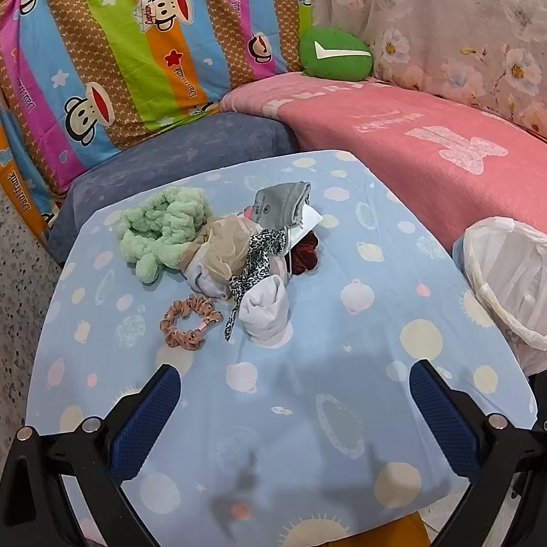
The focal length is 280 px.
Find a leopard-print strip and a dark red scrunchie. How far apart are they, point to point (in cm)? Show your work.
Leopard-print strip: at (255, 267), depth ≈ 32.1 cm
Dark red scrunchie: at (306, 258), depth ≈ 35.1 cm
Gap in the image plane ≈ 6.1 cm
Depth gap = 35.1 - 32.1 = 3.0 cm
Total distance = √(gap in the image plane² + depth gap²) = √(6.1² + 3.0²) = 6.8 cm
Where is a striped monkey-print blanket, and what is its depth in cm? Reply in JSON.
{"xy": [117, 71], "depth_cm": 60.5}
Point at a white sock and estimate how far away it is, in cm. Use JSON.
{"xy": [266, 307], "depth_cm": 28.6}
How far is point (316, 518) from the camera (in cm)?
18.4
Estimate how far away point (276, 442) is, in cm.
23.7
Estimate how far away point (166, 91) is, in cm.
79.0
